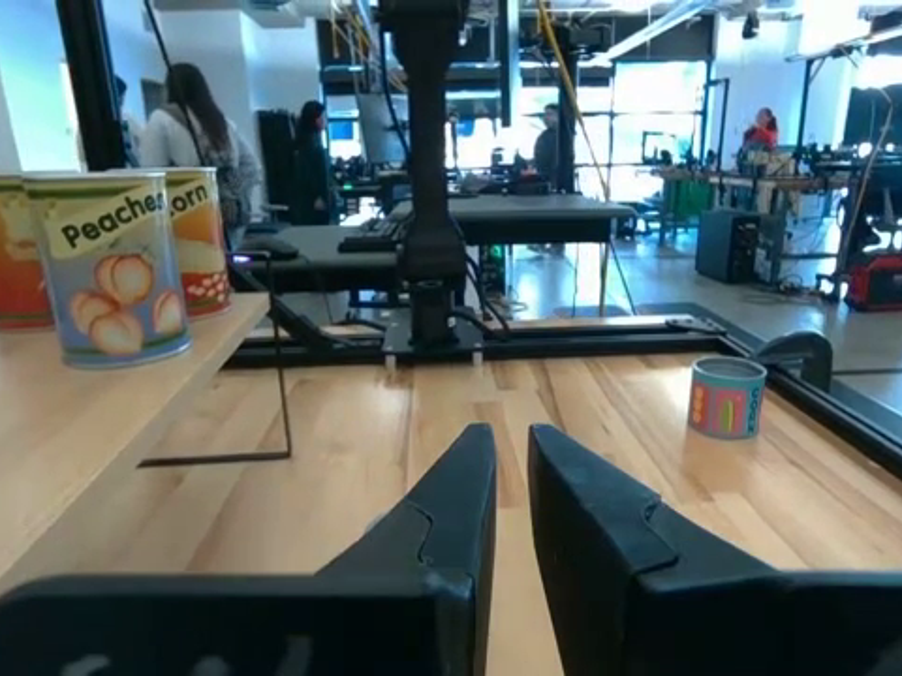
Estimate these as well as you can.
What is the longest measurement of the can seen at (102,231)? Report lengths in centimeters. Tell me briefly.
From one end to the other, the can seen at (102,231) is roughly 9.7 cm.
